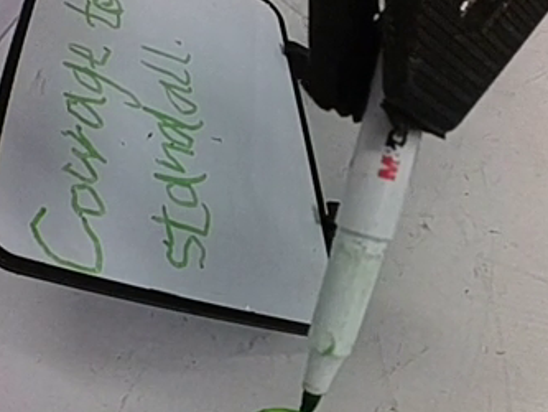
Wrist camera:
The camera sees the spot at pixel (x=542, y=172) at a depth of 357 millimeters.
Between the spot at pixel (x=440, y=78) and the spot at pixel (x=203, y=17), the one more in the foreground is the spot at pixel (x=440, y=78).
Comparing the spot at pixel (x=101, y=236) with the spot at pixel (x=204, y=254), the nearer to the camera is the spot at pixel (x=101, y=236).
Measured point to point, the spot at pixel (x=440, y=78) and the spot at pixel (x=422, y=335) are 273 millimeters apart.
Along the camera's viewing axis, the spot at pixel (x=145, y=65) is 301 millimeters out.
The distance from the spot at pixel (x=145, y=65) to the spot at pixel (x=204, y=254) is 114 millimeters.
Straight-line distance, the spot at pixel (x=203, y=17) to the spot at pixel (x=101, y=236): 203 millimeters.
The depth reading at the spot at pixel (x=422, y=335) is 322 millimeters.
